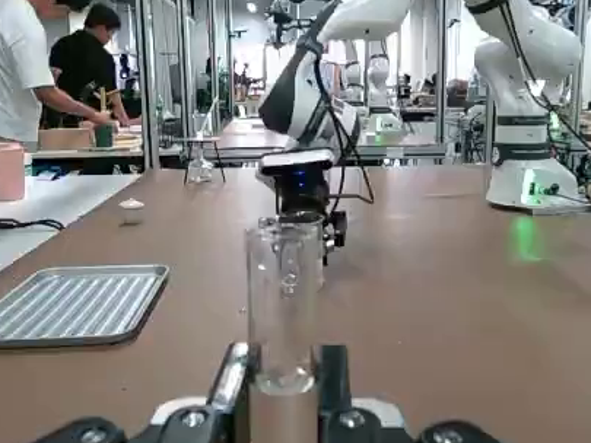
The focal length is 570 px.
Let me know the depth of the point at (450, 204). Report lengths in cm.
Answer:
about 131.0 cm
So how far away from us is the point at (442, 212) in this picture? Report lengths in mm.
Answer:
about 1228 mm
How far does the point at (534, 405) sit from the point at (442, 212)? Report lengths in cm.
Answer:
about 76.1 cm
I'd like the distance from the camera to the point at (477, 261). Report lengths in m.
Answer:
about 0.893 m
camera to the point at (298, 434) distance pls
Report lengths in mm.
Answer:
about 150 mm
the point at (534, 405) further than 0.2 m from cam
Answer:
yes
